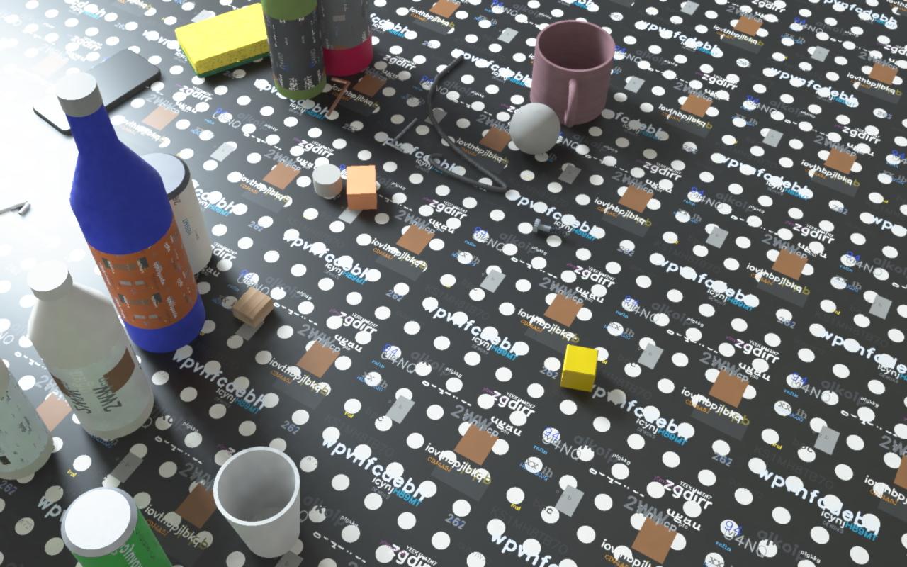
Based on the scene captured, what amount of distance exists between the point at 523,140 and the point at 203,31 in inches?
16.81

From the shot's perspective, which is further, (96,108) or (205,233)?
(205,233)

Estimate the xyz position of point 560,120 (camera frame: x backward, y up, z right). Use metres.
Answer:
(-1.120, 0.190, 0.124)

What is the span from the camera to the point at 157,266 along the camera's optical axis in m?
0.833

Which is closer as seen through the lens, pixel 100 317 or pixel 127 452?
pixel 100 317

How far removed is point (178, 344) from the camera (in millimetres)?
924

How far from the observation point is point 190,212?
919mm

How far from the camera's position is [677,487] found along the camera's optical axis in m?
0.849

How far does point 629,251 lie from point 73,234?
1.917 feet

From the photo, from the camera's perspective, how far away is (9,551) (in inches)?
31.67

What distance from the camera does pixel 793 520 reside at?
32.74 inches

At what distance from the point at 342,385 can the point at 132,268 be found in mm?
218

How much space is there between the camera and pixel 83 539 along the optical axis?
2.208 ft

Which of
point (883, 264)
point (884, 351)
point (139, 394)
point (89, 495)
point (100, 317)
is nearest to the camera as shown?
point (89, 495)

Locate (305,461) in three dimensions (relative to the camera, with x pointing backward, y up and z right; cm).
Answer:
(-85.9, -15.8, -13.2)

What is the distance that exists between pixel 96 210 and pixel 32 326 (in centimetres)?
10.4

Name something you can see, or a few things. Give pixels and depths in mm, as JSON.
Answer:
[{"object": "mug", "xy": [568, 86], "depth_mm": 1077}, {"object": "sponge", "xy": [224, 40], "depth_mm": 1165}]

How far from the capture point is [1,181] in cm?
105.6
